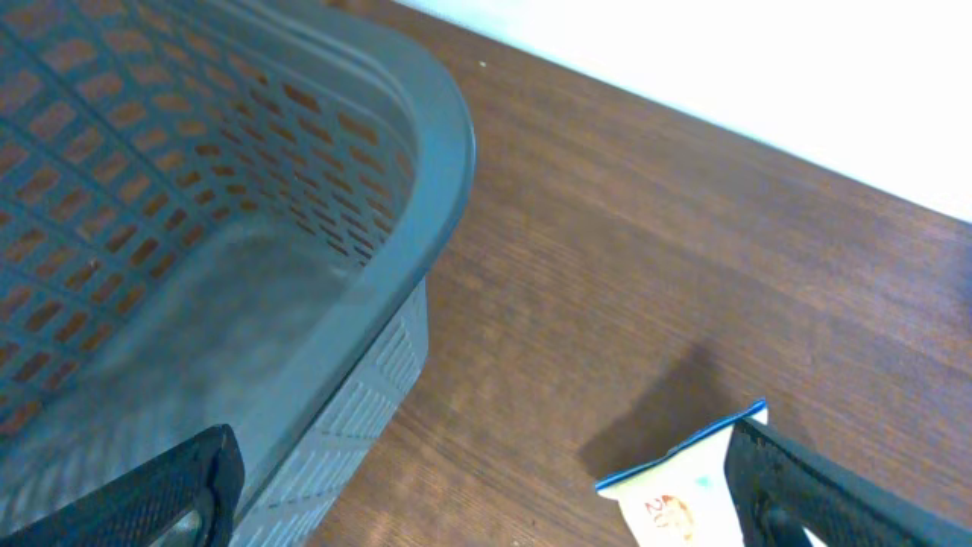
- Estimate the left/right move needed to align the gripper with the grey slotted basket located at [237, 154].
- left by 19.4 cm
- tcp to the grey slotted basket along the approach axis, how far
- 30.9 cm
